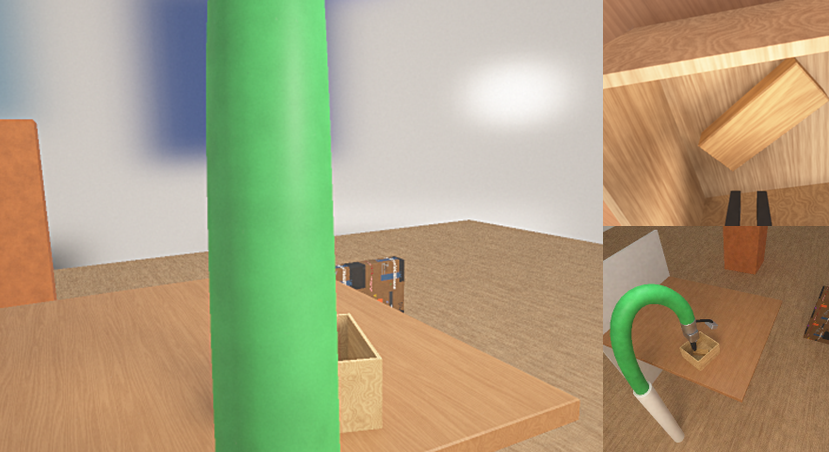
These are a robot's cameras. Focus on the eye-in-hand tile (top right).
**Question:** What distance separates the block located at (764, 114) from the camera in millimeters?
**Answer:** 146 millimeters

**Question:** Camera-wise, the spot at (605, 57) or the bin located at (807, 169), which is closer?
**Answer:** the spot at (605, 57)

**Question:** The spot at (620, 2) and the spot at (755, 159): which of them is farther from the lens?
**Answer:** the spot at (755, 159)

